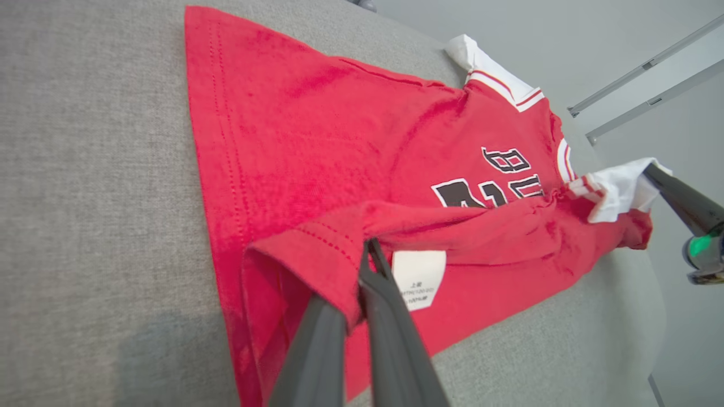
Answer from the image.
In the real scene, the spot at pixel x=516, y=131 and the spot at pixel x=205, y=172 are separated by 300 millimeters, point to point.
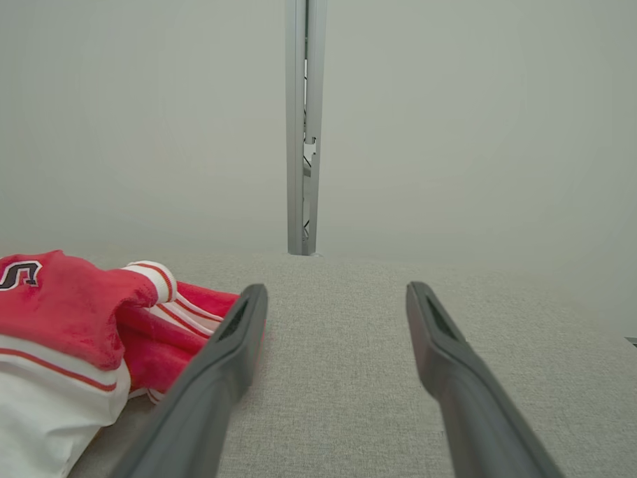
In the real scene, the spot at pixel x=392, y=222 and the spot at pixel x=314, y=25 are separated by 425 millimeters, point to point.
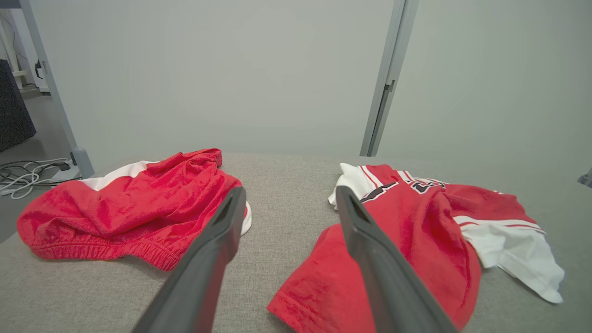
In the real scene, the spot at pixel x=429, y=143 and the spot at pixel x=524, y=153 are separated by 417 millimeters, point to point.
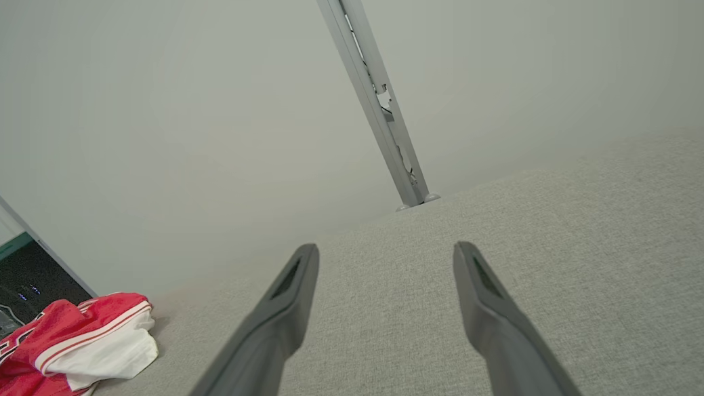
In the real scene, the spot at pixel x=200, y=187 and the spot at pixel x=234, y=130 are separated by 182 millimeters, point to point.
